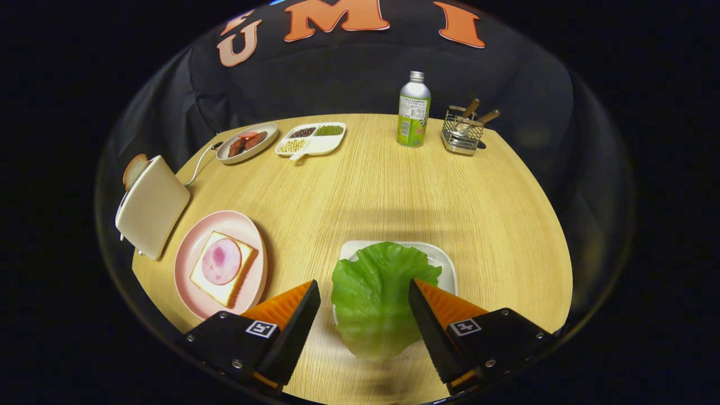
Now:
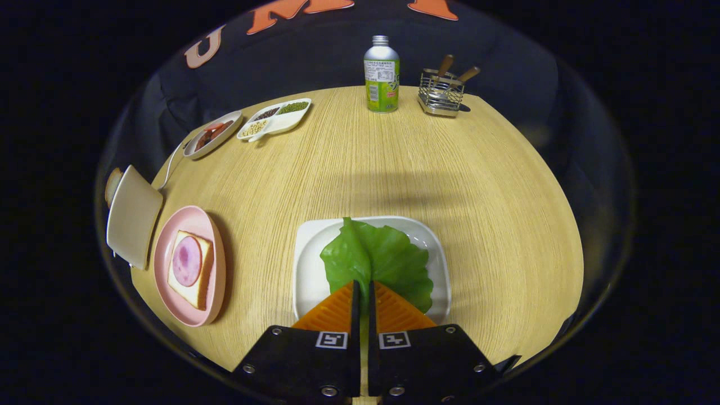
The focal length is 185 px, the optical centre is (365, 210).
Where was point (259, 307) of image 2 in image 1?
hidden
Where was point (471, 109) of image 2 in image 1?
[487, 146]
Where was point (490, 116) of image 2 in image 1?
[503, 154]
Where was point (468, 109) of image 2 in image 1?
[484, 146]
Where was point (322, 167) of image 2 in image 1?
[359, 193]
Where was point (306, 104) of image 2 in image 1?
[341, 130]
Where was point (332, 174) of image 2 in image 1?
[368, 201]
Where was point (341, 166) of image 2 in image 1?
[376, 195]
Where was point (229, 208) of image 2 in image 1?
[270, 218]
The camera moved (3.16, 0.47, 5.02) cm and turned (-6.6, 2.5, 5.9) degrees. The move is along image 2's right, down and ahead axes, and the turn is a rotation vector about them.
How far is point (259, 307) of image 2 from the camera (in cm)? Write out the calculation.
In image 1: hidden, so can't triangulate
Estimated depth ≈ 14.1 cm
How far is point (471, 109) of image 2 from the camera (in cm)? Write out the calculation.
In image 1: (487, 146)
Lens distortion: too large to triangulate
Estimated depth ≈ 31.5 cm
